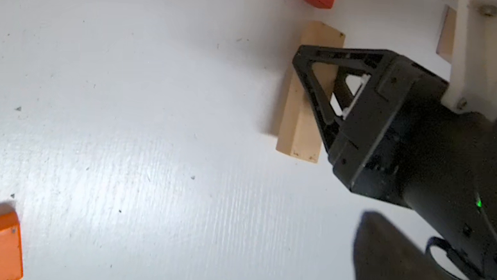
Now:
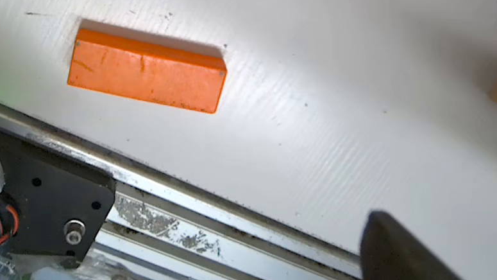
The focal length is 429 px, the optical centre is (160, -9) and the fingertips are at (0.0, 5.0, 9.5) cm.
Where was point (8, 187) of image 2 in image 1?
out of view
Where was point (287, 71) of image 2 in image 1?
[89, 187]
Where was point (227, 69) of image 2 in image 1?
[20, 221]
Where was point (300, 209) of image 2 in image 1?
out of view
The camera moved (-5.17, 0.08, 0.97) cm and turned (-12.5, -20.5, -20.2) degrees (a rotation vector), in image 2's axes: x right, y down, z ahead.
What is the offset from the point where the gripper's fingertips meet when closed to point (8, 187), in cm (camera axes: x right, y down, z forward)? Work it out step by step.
Same point in image 1: out of view, so can't triangulate
Depth by eye ≈ 25.8 cm
Right of the camera ≈ -9.2 cm
Down from the camera ≈ 11.0 cm
From the fingertips = (right, down, depth) - fingertips = (-9.2, 11.0, 25.8) - (0.0, 5.0, 9.5) = (-9.2, 6.0, 16.3) cm
Between the fingers? no
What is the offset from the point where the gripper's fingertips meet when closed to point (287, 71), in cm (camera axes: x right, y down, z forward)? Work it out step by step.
Same point in image 1: (89, 187)
Lens distortion: small
Corrected for the turn = (89, 187) rotated by (12.5, 20.5, 20.2) degrees = (198, 74)
Disparity in x = 198 - 287 = -89 px
Pixels from centre = 198 - 160 = 38 px
Depth = (focal length · move right - pixels from centre · move ahead) / disparity = (429 · (-5.17) - 38 · 0.97) / (-89) = (-2217.93 - 36.86) / (-89) = -2254.79 / (-89) = 25.3 cm
Right of the camera ≈ 7.5 cm
Down from the camera ≈ 4.5 cm
From the fingertips = (right, down, depth) - fingertips = (7.5, 4.5, 25.3) - (0.0, 5.0, 9.5) = (7.5, -0.5, 15.8) cm
Between the fingers? no
